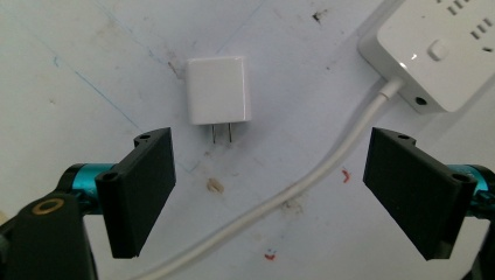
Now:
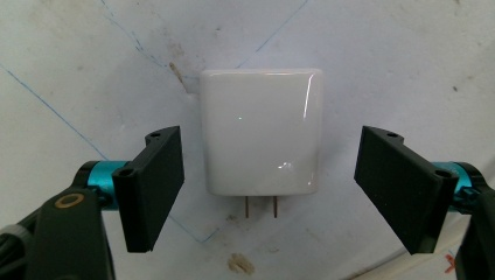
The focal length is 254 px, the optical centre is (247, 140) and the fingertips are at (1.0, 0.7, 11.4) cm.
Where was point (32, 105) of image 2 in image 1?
[87, 90]
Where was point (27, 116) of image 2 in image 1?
[84, 97]
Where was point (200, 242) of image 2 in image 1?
[188, 171]
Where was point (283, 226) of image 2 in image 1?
[239, 157]
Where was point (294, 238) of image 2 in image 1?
[247, 165]
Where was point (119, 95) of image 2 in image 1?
[139, 81]
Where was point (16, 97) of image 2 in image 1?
[79, 87]
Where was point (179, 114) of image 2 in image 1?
[174, 91]
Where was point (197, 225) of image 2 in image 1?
[186, 160]
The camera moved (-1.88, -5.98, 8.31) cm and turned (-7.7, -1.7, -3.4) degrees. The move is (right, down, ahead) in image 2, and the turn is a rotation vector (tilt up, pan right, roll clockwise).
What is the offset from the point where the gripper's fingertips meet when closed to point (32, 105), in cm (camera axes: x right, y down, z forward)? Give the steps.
Same point in image 1: (87, 90)
Lens distortion: small
Without the rotation = (87, 90) rotated by (7.7, 1.7, 3.4) degrees = (96, 45)
Parallax in x = 96 - 32 = 64 px
Pixels from centre = 96 - 247 = -151 px
Depth = (focal length * move right - pixels from centre * move ahead) / parallax = (254 * (-1.88) - (-151) * 8.31) / 64 = (-477.52 - (-1254.81)) / 64 = 777.29 / 64 = 12.1 cm
Right of the camera ≈ -10.4 cm
Down from the camera ≈ -1.7 cm
Offset = (right, down, depth) - fingertips = (-10.4, -1.7, 12.1) - (1.0, 0.7, 11.4) = (-11.4, -2.4, 0.7) cm
Would closing now pinch that exact spot? no
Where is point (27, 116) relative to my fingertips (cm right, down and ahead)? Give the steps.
Same point in image 1: (84, 97)
Lens distortion: small
Without the rotation = (84, 97) rotated by (7.7, 1.7, 3.4) degrees = (93, 52)
Parallax in x = 93 - 27 = 66 px
Pixels from centre = 93 - 247 = -154 px
Depth = (focal length * move right - pixels from centre * move ahead) / parallax = (254 * (-1.88) - (-154) * 8.31) / 66 = (-477.52 - (-1279.74)) / 66 = 802.22 / 66 = 12.2 cm
Right of the camera = (x - centre x) * depth / focal length = (27 - 247) * 12.2 / 254 = -10.6 cm
Down from the camera = (y - centre y) * depth / focal length = (116 - 140) * 12.2 / 254 = -1.2 cm
Offset = (right, down, depth) - fingertips = (-10.6, -1.2, 12.2) - (1.0, 0.7, 11.4) = (-11.6, -1.9, 0.8) cm
Would closing now pinch that exact spot? no
